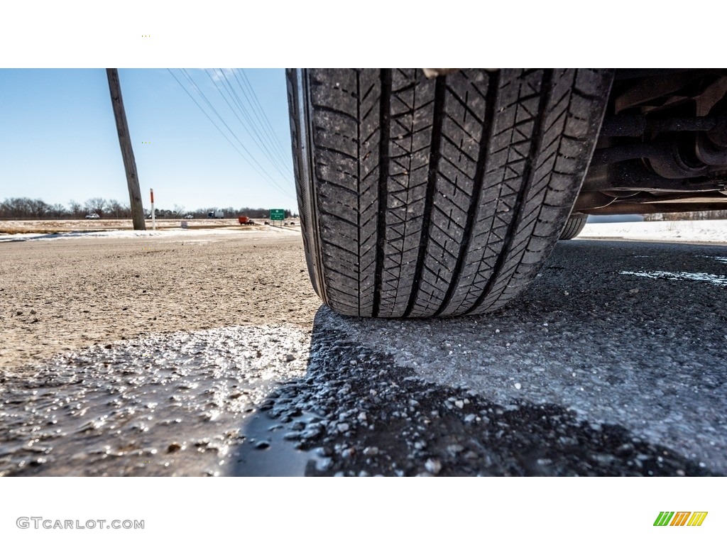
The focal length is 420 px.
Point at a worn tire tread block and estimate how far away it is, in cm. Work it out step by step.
Location: (436, 182)
Edges: (303, 223), (598, 130)
Size in the image = sqrt((598 - 303)^2 + (223 - 130)^2) = 309 px
Real size: about 25.0 cm
Depth = focal length * real size / size in the image = 420 * 25.0 / 309 = 34.0 cm
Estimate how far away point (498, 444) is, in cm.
26.3
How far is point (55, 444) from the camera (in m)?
0.269
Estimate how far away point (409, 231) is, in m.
0.367
